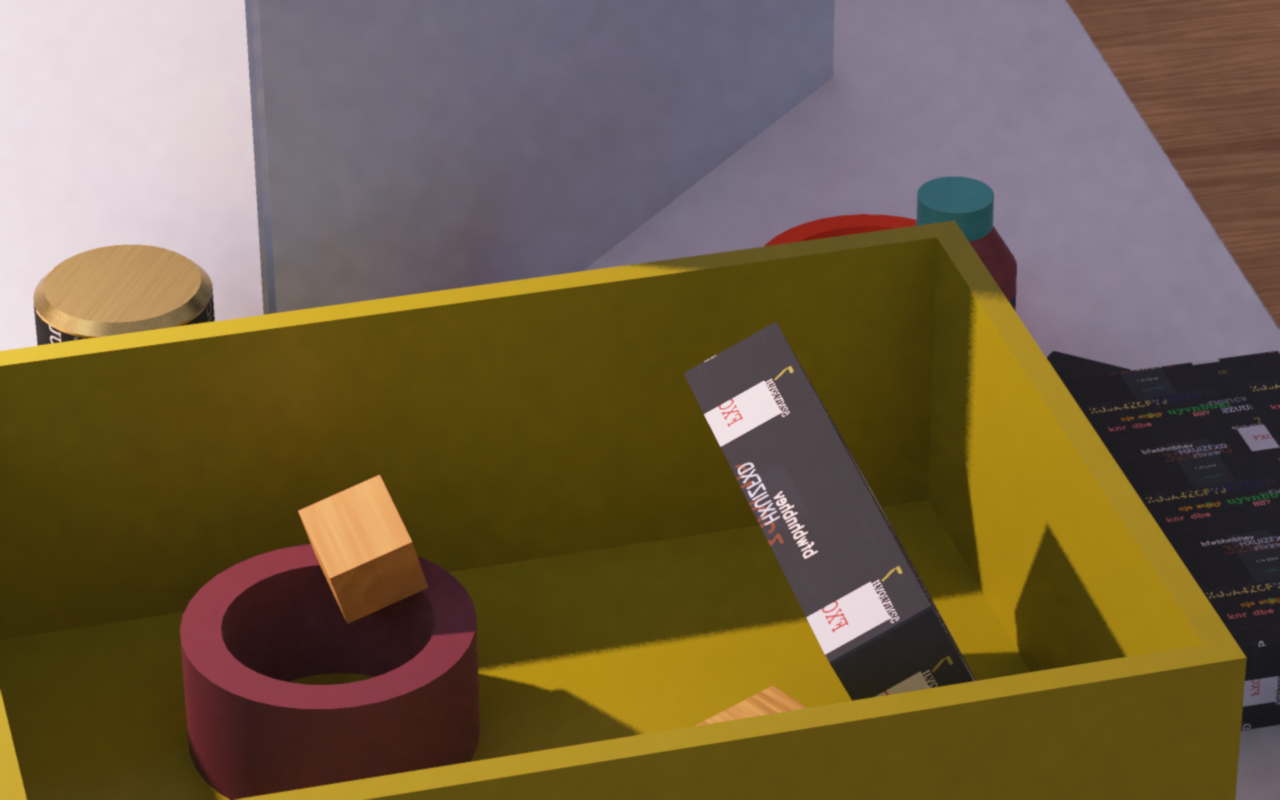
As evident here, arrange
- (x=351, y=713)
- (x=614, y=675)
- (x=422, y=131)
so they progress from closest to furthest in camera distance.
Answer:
(x=351, y=713)
(x=614, y=675)
(x=422, y=131)

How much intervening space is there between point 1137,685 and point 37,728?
0.417 metres

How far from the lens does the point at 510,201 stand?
71.35 inches

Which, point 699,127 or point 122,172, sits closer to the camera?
point 122,172

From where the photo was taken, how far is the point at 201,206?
5.496 ft

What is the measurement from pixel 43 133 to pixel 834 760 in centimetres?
47.5

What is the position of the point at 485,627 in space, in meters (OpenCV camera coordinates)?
(-0.058, 0.085, 1.646)

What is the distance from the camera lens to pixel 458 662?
1544 mm

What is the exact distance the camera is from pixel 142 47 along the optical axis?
5.427ft

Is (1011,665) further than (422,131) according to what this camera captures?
No

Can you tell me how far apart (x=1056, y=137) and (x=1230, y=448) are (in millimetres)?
330

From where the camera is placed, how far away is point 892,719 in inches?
54.99

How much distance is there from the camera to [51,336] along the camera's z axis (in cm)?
161.5

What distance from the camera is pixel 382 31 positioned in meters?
1.693

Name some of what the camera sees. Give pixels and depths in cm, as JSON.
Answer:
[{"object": "box", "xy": [824, 522], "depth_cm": 147.2}]

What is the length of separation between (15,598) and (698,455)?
0.263 m

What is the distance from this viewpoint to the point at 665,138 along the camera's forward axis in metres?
1.911

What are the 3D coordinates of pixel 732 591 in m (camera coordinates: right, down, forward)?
(0.035, 0.072, 1.666)
